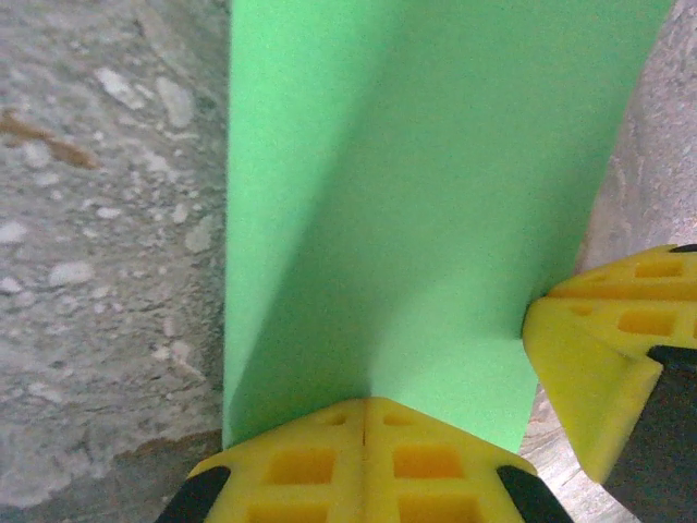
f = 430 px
1. Find the distance between the green paper seen at (436,196) and the camera.
about 7.7 centimetres
2. Give me the range from the camera to point (642,355).
about 7.8 centimetres
3. Judging from the image, how far is point (642,355) from the green paper seen at (436,196)?
about 4.8 centimetres
4. Distance, point (308,409) to point (352,474)?
about 2.3 centimetres
5. ok so point (562,467) and point (352,474), which one is further away from the camera in this shot
point (562,467)
